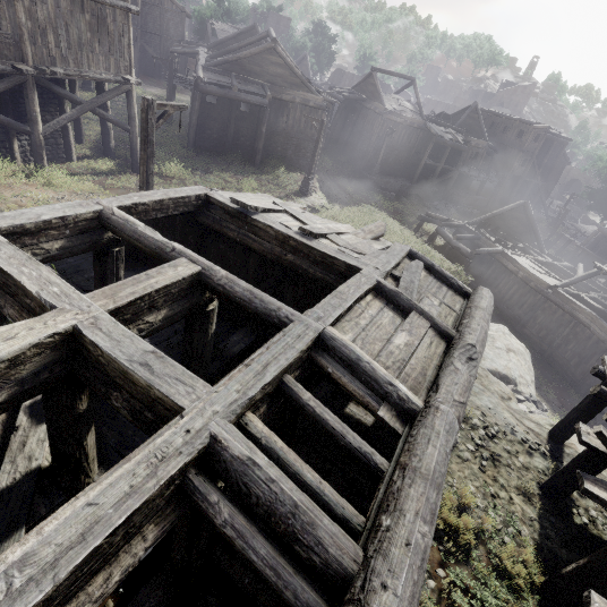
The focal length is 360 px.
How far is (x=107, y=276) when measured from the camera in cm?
747

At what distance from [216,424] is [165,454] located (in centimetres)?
52

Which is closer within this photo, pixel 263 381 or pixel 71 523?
pixel 71 523

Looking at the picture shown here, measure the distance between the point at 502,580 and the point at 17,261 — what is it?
9389mm

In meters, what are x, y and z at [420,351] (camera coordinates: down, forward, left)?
(0.78, 6.02, -1.96)

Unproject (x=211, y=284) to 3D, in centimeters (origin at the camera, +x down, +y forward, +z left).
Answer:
(-31, 572, 144)

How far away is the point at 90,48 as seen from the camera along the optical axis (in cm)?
1505

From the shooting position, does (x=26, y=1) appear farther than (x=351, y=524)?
Yes

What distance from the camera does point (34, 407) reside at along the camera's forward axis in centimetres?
638

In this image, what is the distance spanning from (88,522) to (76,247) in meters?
5.16

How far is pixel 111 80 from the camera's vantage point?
53.7 ft

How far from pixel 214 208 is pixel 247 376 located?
218 inches

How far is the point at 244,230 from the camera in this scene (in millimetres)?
8289

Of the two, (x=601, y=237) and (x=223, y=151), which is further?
(x=601, y=237)

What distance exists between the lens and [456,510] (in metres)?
7.59

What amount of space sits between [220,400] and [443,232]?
91.2ft

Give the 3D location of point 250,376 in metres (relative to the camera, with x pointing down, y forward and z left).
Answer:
(0.82, 4.20, 0.60)

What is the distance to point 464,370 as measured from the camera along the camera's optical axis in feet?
18.0

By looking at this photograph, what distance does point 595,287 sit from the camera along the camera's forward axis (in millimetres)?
27917

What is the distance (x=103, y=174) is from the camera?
18.4 meters

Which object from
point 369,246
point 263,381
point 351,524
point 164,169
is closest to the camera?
point 351,524

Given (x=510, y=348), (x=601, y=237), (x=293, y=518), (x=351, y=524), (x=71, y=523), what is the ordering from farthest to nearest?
(x=601, y=237) > (x=510, y=348) > (x=351, y=524) > (x=293, y=518) > (x=71, y=523)

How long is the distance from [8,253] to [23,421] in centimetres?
295
